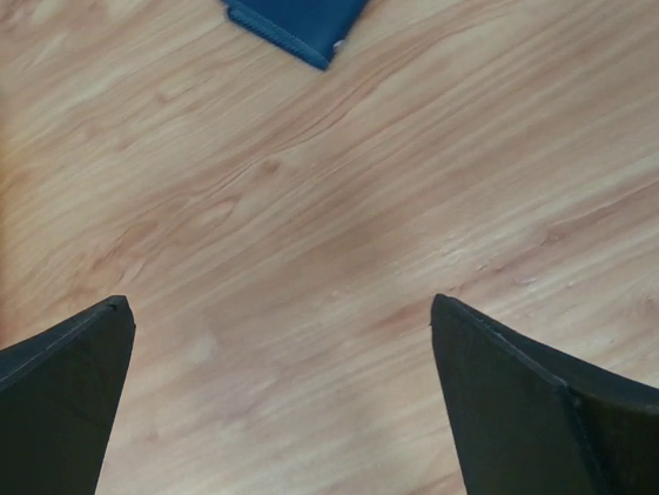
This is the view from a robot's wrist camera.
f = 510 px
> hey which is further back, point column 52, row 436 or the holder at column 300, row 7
The holder at column 300, row 7 lies farther out.
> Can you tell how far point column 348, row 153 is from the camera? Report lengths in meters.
Its depth is about 0.296 m.
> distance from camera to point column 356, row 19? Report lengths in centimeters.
It's about 29.3 cm away.
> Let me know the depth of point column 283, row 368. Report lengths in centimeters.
The depth is 29.8 cm.
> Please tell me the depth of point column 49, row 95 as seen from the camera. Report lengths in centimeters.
Maybe 32.0 cm.
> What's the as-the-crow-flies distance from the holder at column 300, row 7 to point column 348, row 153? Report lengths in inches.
About 3.4 in apart.
